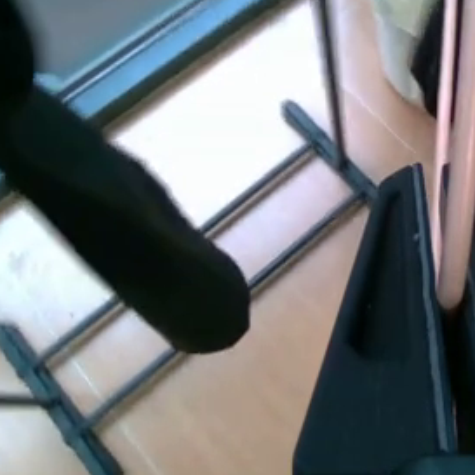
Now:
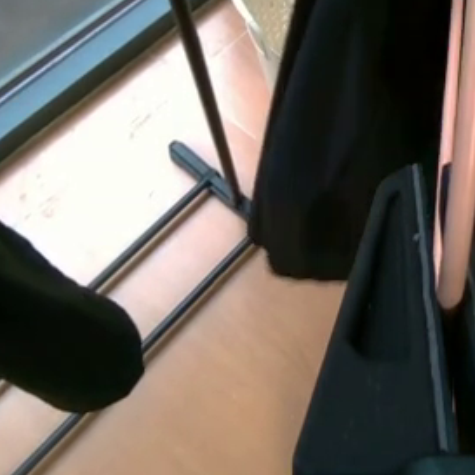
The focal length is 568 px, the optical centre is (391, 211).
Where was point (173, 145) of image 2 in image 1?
[286, 103]
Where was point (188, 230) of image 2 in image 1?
[292, 187]
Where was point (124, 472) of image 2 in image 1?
[217, 400]
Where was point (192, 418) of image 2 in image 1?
[281, 360]
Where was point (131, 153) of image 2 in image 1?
[248, 107]
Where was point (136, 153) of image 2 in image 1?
[253, 108]
